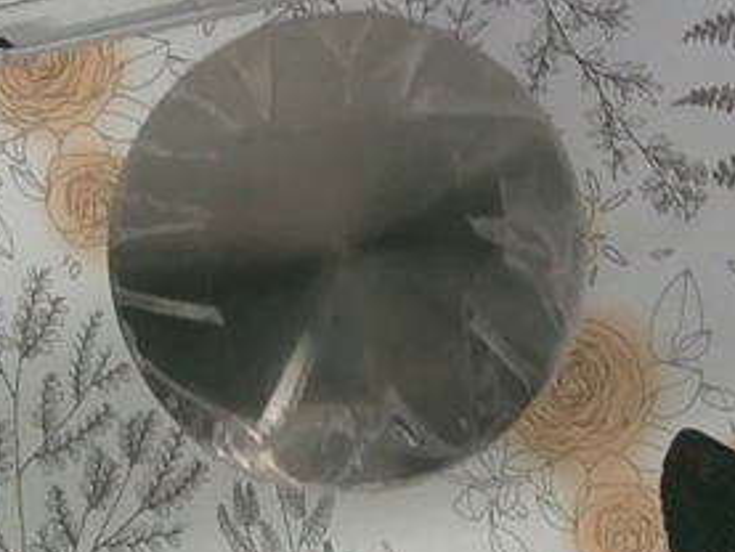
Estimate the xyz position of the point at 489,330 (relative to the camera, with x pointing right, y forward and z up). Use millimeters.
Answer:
(17, 160, -8)

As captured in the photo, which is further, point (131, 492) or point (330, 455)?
point (131, 492)

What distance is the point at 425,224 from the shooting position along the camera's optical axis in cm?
16.0

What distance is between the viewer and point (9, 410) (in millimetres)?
317

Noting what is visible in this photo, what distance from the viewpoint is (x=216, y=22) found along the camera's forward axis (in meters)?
0.32

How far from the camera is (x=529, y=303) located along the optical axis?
0.524ft

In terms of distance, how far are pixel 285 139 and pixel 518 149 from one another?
33mm

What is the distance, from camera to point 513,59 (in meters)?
0.31

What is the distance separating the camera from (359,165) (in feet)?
0.53

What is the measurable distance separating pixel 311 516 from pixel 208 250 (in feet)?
0.55

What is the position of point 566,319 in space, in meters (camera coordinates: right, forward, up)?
(0.028, 0.161, -0.006)

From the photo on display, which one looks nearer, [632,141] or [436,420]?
[436,420]

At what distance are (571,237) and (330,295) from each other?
3.5 cm

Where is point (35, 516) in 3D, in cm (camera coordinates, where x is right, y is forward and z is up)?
(-9.3, 31.6, -6.7)

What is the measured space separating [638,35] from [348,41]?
172 mm

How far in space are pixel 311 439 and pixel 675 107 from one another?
18.9 cm

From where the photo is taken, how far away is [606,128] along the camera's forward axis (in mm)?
313

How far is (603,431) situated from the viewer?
12.24 inches

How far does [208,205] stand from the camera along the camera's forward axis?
0.16m

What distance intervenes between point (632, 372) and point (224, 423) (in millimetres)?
175
